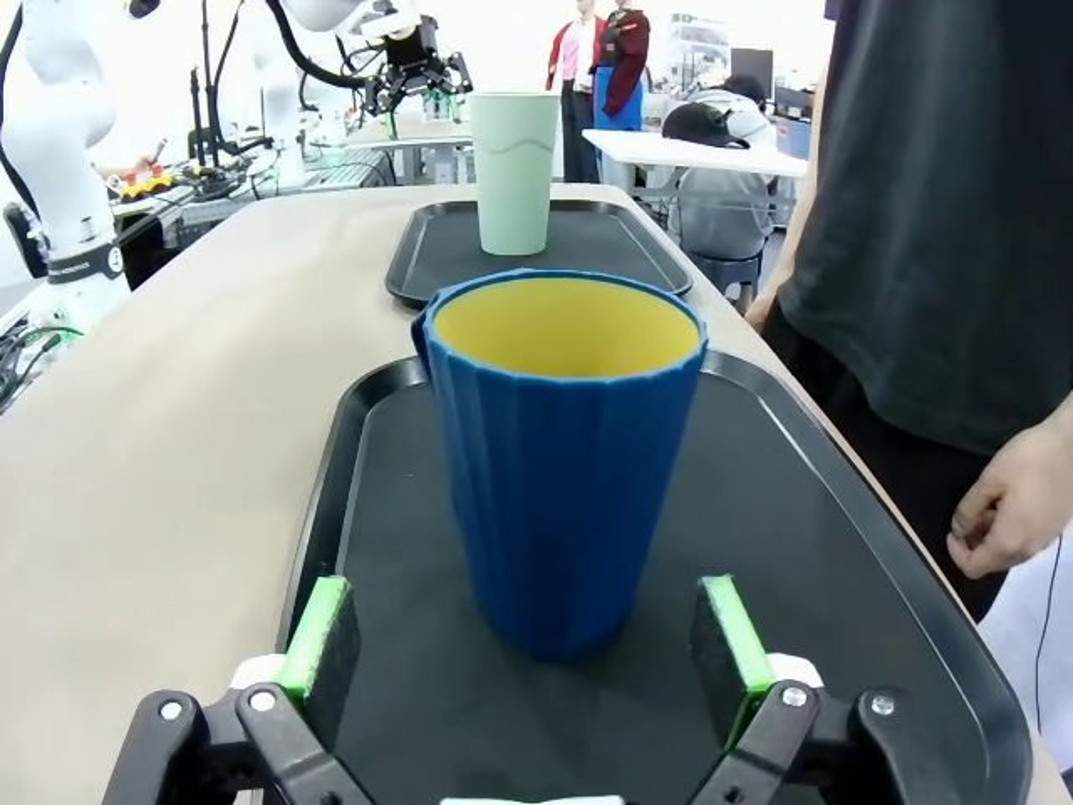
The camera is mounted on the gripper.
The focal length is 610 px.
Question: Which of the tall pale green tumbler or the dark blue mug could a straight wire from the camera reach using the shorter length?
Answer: the dark blue mug

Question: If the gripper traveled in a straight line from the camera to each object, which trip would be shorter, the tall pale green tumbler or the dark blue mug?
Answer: the dark blue mug

